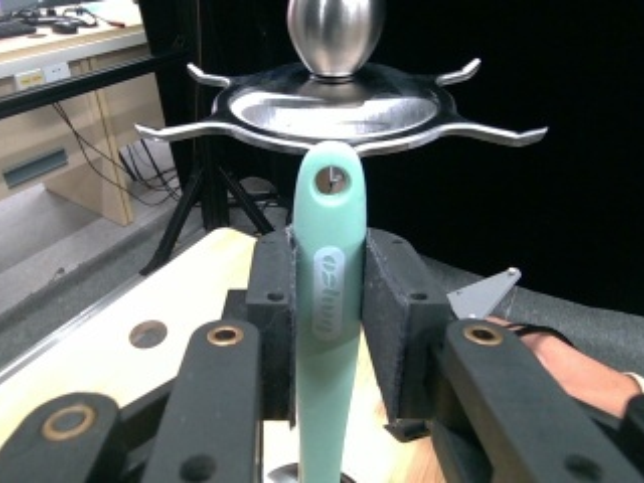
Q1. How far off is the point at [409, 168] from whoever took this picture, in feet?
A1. ~4.5 feet.

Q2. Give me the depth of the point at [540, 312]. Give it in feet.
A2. ~4.7 feet.

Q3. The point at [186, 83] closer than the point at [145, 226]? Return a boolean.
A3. True

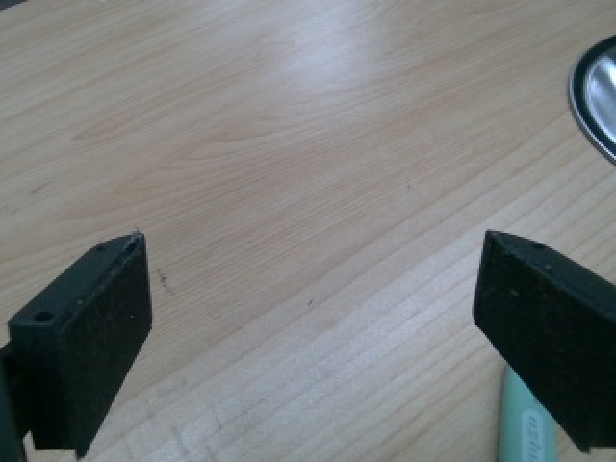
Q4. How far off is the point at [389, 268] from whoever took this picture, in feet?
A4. ~0.6 feet.

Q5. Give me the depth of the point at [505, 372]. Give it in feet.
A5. ~0.6 feet.

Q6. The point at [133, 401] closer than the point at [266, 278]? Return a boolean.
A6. True

